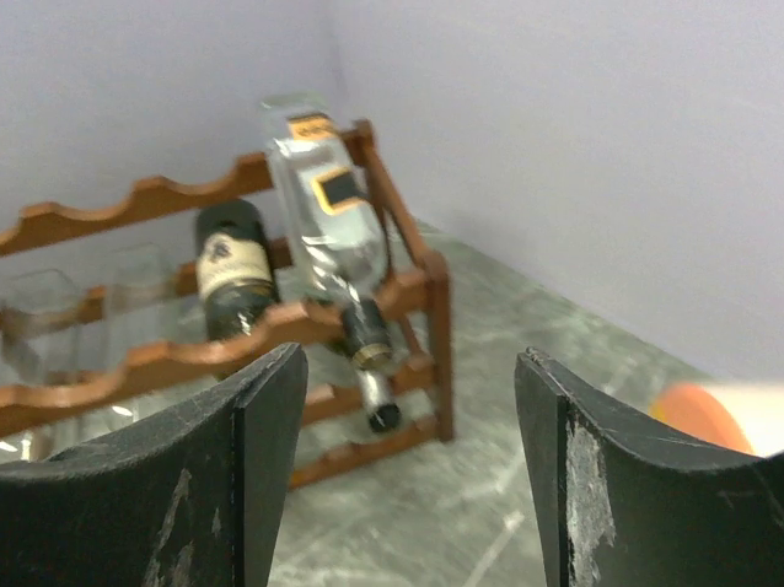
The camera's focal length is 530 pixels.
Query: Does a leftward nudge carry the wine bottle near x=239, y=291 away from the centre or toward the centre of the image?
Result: Away from the centre.
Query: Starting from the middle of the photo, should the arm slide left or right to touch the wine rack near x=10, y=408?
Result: Left.
